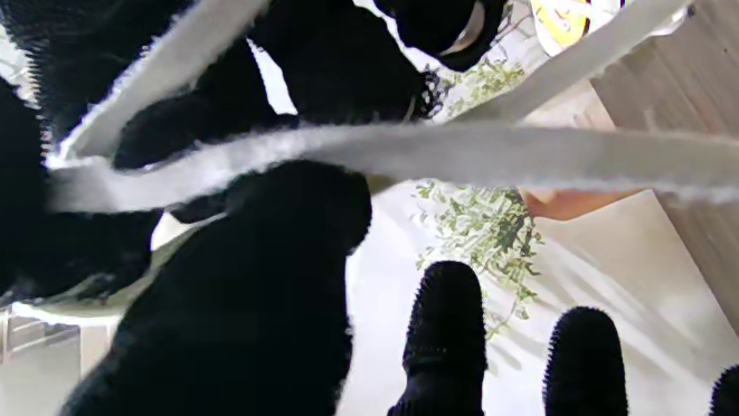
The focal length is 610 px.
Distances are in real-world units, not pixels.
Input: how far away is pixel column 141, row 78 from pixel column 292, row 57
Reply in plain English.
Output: Roughly 32 mm.
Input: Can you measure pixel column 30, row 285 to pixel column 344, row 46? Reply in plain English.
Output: Close to 68 mm.
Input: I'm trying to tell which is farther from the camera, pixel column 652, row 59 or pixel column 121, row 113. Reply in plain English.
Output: I'd go with pixel column 652, row 59.
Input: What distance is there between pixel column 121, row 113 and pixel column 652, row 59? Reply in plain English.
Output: Estimated: 374 mm.
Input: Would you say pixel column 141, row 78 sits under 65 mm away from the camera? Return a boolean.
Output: False
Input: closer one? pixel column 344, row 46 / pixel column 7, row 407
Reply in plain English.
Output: Pixel column 344, row 46 is nearer.
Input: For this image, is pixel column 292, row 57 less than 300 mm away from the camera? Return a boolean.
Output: True
